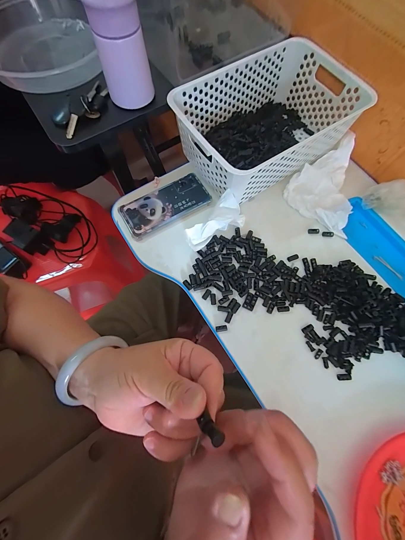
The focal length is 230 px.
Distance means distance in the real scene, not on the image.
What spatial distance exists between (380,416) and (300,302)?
0.618 ft

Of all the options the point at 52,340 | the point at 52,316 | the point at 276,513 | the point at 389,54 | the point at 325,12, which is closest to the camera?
the point at 276,513

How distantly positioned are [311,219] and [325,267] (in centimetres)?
9.9

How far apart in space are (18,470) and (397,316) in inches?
19.58

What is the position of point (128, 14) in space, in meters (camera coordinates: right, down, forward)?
(-0.092, -0.317, 0.280)

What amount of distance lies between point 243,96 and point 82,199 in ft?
1.74

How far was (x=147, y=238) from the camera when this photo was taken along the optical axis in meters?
0.41

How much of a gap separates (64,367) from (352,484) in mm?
384

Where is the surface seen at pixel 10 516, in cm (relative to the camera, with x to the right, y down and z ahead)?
(-12.6, 16.2, 14.8)

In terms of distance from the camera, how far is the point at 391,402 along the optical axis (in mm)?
336

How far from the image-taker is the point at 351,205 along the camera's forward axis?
1.490 ft

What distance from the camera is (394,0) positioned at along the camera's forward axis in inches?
13.02

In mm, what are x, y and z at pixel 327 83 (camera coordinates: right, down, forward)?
(249, -371, 448)

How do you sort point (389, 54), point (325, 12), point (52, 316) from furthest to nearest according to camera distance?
point (325, 12) → point (389, 54) → point (52, 316)

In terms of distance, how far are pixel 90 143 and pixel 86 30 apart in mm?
290

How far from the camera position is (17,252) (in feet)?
1.90

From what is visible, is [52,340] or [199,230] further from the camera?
[199,230]

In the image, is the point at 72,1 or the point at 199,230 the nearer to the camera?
the point at 199,230

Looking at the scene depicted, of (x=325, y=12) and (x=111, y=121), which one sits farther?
(x=325, y=12)

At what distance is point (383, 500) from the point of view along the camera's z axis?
30.0 cm

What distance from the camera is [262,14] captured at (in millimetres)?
493

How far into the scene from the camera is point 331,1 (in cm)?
39.2

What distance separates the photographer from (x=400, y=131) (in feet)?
1.31
